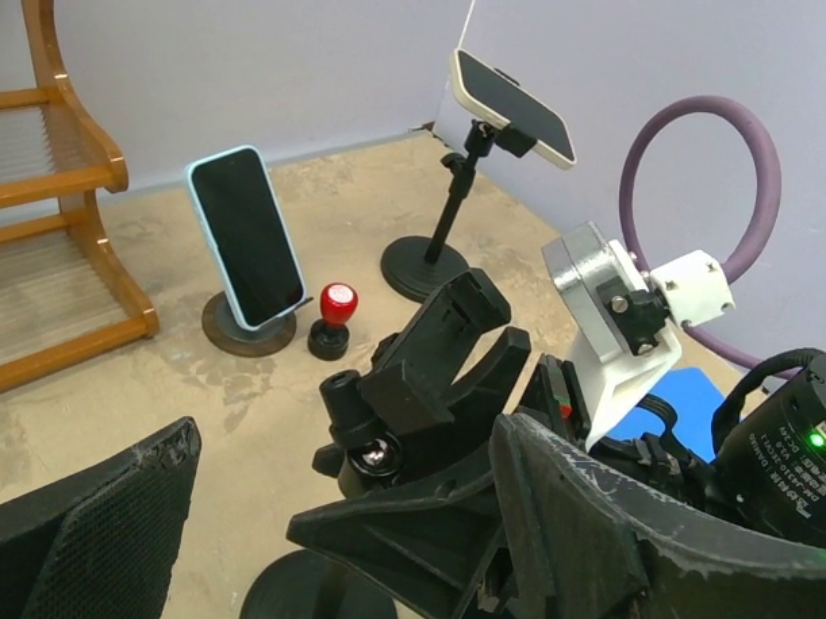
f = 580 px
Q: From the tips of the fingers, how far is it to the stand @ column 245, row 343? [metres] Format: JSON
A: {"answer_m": 0.431}
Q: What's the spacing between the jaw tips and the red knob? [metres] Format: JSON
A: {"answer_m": 0.394}
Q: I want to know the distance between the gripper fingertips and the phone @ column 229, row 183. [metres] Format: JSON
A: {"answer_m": 0.385}
